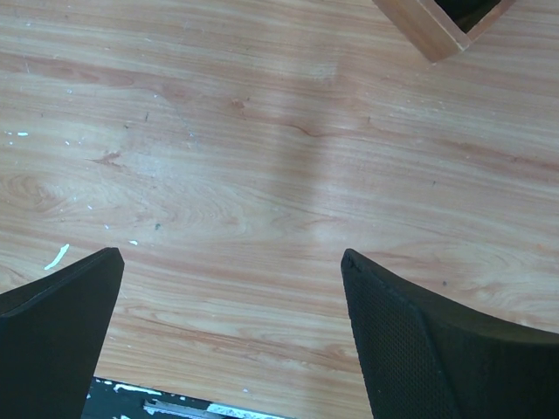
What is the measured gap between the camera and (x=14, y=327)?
0.250ft

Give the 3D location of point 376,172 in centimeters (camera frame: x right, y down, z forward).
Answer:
(7.3, -2.8, 29.4)

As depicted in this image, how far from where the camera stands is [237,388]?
13.17 inches

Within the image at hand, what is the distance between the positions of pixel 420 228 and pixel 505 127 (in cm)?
9.3

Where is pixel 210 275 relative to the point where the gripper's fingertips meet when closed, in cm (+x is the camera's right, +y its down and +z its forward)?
(-3.7, 3.6, 16.3)

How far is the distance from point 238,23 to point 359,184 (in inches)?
5.88

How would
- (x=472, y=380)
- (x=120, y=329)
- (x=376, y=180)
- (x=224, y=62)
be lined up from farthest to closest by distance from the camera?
(x=120, y=329) > (x=376, y=180) > (x=224, y=62) > (x=472, y=380)

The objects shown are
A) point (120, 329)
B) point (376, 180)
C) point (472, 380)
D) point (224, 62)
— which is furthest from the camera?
point (120, 329)

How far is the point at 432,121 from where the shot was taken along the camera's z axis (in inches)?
11.25

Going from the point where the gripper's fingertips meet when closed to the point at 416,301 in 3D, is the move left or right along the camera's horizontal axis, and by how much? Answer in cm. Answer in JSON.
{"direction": "right", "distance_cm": 5.4}

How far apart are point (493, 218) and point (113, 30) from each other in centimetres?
32.1

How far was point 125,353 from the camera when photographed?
1.073 ft

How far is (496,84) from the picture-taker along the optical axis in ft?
0.92

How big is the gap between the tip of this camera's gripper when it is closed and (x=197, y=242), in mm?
164

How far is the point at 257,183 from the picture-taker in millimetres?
295

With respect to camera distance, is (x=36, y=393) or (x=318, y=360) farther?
(x=318, y=360)

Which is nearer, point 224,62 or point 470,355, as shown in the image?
point 470,355

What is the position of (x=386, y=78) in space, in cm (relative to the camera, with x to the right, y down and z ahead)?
(7.6, -9.5, 27.9)

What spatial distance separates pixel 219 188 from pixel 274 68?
0.10m

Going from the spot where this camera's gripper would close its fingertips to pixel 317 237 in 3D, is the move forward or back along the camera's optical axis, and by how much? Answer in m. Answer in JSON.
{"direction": "forward", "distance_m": 0.157}

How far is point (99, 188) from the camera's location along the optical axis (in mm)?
294

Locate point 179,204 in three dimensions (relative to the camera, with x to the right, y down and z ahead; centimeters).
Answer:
(-8.1, -0.4, 29.7)

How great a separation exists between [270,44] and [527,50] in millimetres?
178

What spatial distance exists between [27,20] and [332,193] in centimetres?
26.9

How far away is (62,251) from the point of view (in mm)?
305

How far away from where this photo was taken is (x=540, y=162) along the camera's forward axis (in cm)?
29.3

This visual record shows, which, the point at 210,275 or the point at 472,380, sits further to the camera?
the point at 210,275
